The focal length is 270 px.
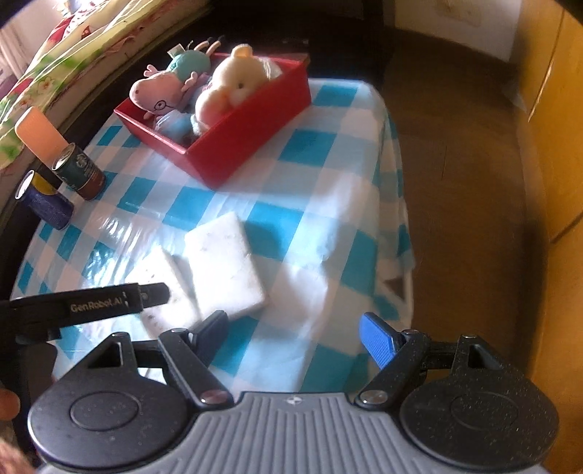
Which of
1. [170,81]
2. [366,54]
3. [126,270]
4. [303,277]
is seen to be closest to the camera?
[303,277]

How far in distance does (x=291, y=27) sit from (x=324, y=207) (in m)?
0.703

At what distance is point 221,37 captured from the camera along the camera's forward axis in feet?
1.148

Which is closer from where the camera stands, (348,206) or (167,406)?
(167,406)

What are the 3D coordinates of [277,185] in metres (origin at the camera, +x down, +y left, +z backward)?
(-0.072, 0.018, -0.281)

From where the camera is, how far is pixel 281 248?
0.252 meters

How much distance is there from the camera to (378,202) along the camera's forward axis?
0.896 feet

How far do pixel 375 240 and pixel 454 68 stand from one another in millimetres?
980

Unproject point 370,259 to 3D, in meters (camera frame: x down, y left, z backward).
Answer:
(0.006, -0.071, -0.251)

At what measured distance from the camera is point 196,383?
0.202ft

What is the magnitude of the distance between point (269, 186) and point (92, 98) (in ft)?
1.897

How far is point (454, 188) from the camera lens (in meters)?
0.533

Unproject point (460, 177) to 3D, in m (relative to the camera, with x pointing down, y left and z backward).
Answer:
(-0.181, -0.392, -0.542)

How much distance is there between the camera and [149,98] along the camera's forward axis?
31.2cm

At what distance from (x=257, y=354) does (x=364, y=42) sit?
0.773 metres

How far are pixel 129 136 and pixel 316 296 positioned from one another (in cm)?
44.6

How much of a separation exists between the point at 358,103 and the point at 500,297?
1.467ft

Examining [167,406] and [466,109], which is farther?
[466,109]

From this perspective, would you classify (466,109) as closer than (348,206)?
No

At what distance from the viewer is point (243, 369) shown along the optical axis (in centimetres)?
21.6

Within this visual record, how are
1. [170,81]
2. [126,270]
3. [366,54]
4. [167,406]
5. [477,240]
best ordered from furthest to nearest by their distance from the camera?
[366,54], [477,240], [170,81], [126,270], [167,406]

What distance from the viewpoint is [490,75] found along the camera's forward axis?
66.6cm

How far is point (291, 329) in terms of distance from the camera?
0.730 feet
